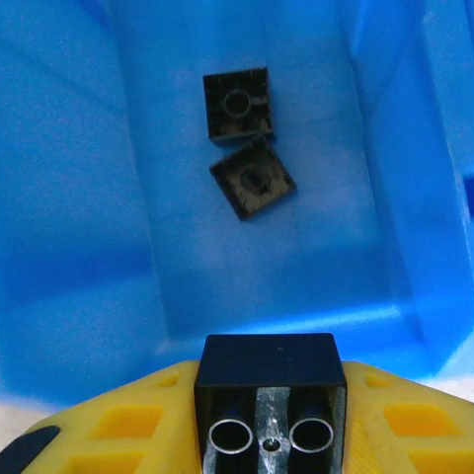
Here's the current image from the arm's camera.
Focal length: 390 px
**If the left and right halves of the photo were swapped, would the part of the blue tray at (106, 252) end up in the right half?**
yes

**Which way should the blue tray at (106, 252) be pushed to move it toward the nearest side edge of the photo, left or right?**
left

